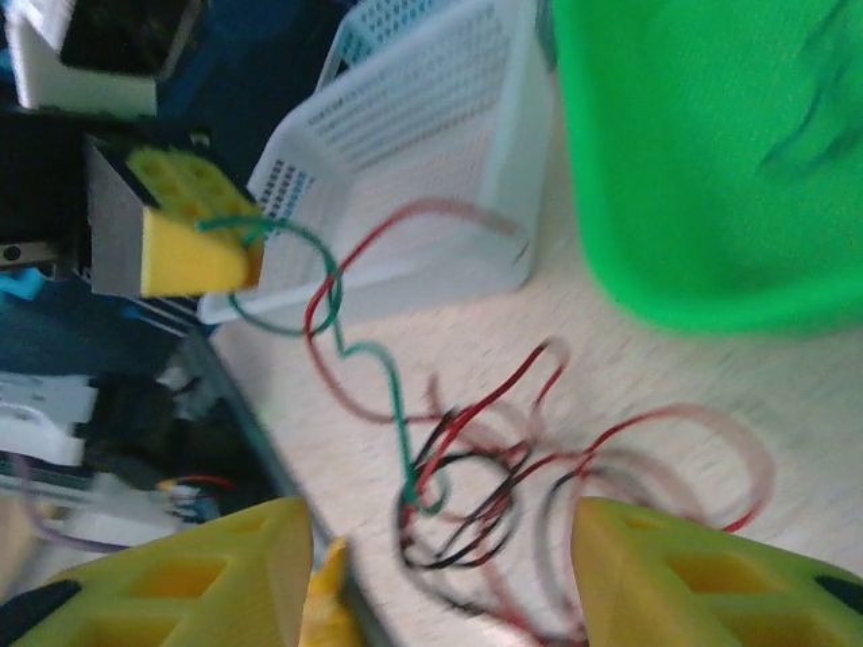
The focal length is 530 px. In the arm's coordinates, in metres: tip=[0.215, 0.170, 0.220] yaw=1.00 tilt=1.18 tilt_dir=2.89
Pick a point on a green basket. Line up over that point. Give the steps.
Green basket: at (715, 111)
Where the gripper would land: (734, 626)
Offset right in the image ≈ 0.083 m (measured in the arm's xy plane; from this camera angle, the point appears left of the landing spot)
Offset up in the image ≈ 0.286 m
Image right, in the arm's axes = (cos(yaw), sin(yaw)) = (cos(1.00), sin(1.00)) = (0.540, 0.841)
Image up, in the arm's axes = (-sin(yaw), cos(yaw)) = (-0.841, 0.540)
Move = offset right × image right + offset up × image up = 0.083 × (0.540, 0.841) + 0.286 × (-0.841, 0.540) = (-0.196, 0.224) m
Target = tip + move = (0.215, 0.170) + (-0.196, 0.224) = (0.019, 0.394) m
Distance to move = √((-0.196)² + 0.224²) = 0.298 m
Lined up to begin with (within 0.02 m)? 0.298 ≥ 0.02, so no
